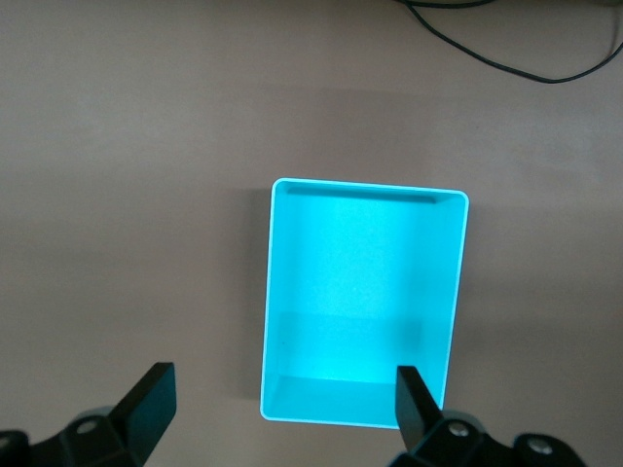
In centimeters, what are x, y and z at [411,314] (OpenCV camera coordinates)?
(14.9, 12.2, 57.7)

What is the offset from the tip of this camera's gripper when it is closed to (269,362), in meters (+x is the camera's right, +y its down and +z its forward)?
(-0.048, 0.108, 0.332)

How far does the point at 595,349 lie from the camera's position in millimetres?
585

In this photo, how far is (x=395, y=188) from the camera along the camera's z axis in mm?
441

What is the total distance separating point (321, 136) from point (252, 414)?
0.452 metres

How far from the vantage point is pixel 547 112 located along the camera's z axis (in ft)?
1.793

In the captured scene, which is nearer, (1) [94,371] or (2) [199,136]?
(2) [199,136]

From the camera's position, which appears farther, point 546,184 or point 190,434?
point 190,434

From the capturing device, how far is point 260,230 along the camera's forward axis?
570 millimetres

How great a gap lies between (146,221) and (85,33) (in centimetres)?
28.4

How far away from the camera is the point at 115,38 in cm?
54.1

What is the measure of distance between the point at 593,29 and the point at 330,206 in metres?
0.451

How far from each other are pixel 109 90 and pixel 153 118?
0.246ft

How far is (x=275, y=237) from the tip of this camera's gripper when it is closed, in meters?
0.313

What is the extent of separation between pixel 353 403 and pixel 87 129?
560 mm

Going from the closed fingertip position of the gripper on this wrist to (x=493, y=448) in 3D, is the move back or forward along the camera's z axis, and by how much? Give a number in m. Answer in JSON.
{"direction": "back", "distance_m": 0.061}

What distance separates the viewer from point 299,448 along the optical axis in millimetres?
610

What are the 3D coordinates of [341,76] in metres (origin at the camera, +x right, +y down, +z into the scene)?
(0.040, -0.230, 0.544)

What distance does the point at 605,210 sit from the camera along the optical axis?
56.1 centimetres

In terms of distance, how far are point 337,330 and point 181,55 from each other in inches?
18.47

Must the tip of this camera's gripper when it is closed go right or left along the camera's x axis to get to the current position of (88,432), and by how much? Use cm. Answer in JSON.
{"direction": "left", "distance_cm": 5.1}

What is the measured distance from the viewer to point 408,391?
12.6 cm

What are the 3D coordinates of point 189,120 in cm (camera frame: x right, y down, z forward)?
(-18.3, -16.9, 55.3)

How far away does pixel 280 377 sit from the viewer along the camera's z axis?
587 millimetres

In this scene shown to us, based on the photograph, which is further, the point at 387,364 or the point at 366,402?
the point at 387,364
